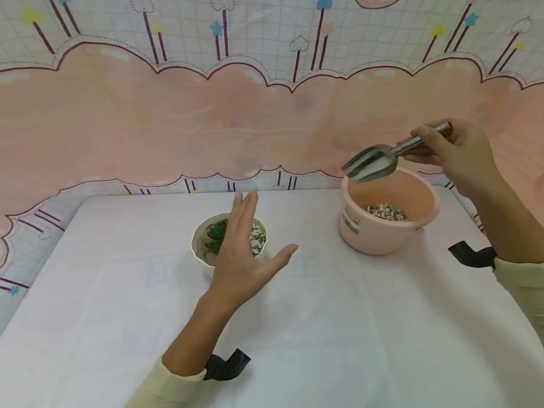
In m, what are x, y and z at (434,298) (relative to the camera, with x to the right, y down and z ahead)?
(0.325, 0.210, 0.521)

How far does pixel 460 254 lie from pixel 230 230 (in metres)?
0.337

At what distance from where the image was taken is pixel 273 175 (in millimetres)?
705

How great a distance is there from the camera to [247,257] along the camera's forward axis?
13.63 inches

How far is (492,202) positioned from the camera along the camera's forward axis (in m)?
0.303

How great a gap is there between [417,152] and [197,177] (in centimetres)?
51.0

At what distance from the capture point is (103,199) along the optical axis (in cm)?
71.1

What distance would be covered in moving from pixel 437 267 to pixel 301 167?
0.403 metres

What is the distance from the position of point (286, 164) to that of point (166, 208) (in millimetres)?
312

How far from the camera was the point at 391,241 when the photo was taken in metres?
0.555

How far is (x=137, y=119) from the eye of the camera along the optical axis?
0.551m

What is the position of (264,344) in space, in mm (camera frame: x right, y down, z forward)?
(-12, 270, 475)

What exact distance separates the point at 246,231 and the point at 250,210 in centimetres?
3.5

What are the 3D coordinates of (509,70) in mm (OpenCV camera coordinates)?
(451, -280, 482)

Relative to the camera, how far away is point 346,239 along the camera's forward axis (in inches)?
24.00

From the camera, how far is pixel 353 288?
0.539 m

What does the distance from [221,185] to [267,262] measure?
41.6 centimetres

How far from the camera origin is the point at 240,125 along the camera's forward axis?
22.47 inches

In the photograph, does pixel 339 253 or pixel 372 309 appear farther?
pixel 339 253

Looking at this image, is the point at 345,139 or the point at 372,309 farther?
the point at 345,139
